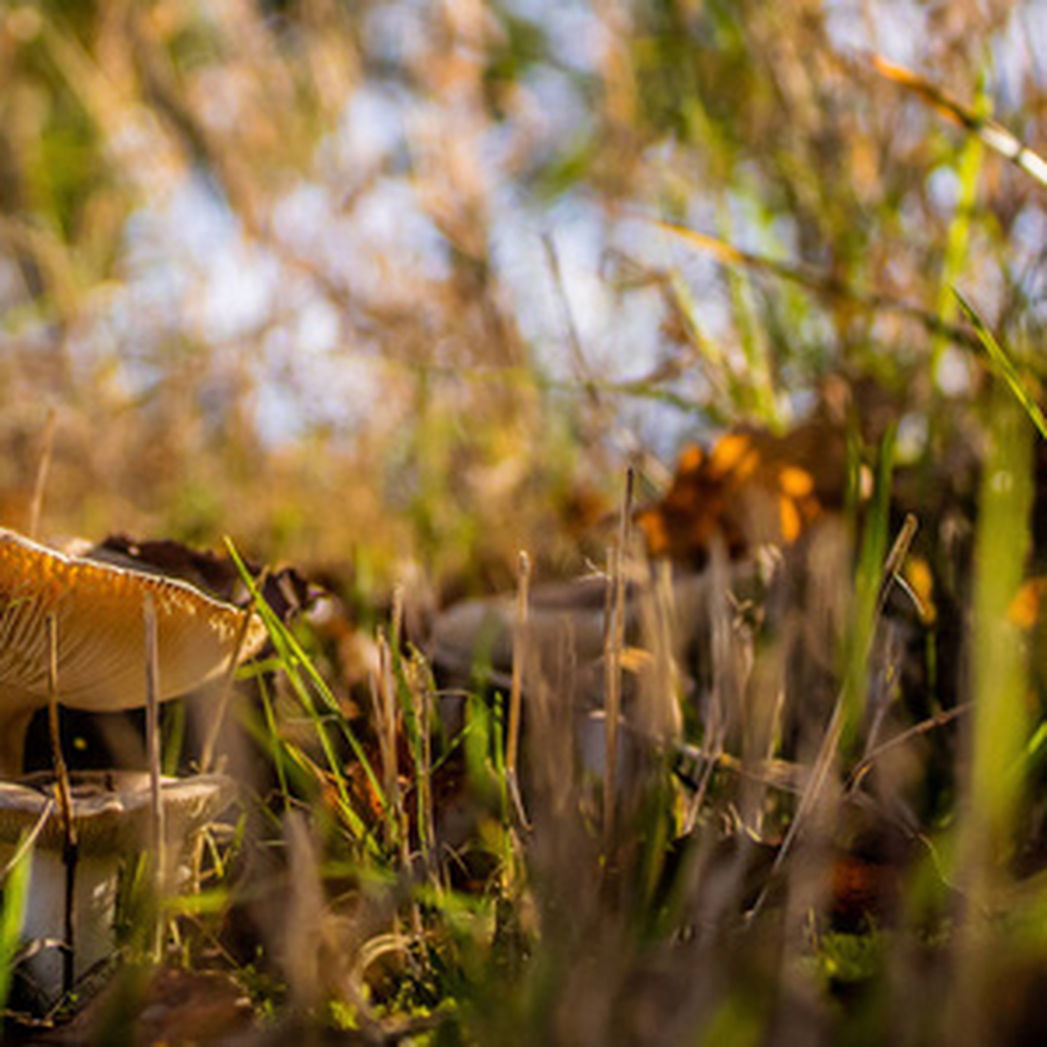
Measured along its longest side, the twig @ (615, 664) is about 6.7 centimeters.
From the image, the width of the dry grass blade @ (155, 766) is estimated at 0.2 centimeters.
The physical length of the dry grass blade @ (155, 766) comes to roughly 6.1 centimeters.
